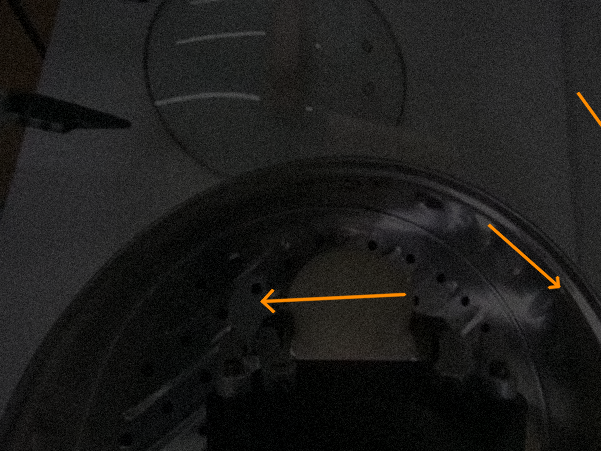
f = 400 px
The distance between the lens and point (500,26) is 48.9cm.
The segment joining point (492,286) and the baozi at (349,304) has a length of 10.1cm.
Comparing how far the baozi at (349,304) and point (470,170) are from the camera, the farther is point (470,170).
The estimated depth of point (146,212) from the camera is 39.5cm.
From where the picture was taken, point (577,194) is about 44.9cm away.
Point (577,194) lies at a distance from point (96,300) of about 50.0cm.
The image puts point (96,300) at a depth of 23.9cm.
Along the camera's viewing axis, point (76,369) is 23.8cm out.
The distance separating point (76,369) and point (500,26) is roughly 56.7cm.
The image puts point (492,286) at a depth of 25.1cm.
